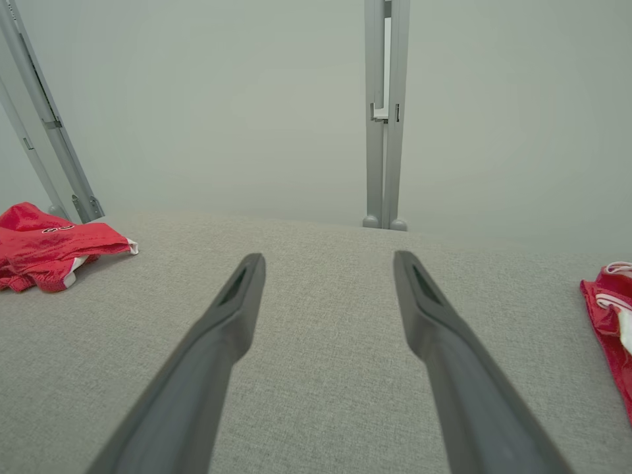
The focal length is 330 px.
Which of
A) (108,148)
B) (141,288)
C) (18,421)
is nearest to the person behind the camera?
(18,421)

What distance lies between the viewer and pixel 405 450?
0.219 m

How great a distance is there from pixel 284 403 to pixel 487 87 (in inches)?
24.31

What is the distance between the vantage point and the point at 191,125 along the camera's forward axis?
858 mm

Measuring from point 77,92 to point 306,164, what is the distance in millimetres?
733

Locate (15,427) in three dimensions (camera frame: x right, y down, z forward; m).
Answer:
(-0.255, 0.162, 0.264)

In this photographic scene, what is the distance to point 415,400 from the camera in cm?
24.7

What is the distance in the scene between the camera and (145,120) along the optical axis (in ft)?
2.956

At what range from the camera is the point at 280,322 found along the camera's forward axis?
327mm

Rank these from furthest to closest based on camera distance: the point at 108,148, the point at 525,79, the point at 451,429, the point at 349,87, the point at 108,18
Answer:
the point at 108,148, the point at 108,18, the point at 349,87, the point at 525,79, the point at 451,429

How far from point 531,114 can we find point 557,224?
0.762 ft

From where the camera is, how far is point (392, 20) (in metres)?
0.588

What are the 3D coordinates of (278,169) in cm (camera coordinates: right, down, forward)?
(-9.4, -17.3, 83.3)

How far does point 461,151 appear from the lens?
2.138ft

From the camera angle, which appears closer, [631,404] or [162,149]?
[631,404]

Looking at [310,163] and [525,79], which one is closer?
[525,79]

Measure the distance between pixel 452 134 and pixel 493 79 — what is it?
0.377 feet

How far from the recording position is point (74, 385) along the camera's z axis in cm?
29.0

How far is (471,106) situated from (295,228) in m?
0.409

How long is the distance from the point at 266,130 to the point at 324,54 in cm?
21.9

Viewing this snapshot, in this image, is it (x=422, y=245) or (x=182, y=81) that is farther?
(x=182, y=81)

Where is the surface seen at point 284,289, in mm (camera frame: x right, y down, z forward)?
(-35, 59, 369)

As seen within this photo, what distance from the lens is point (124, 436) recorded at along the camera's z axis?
5.5cm
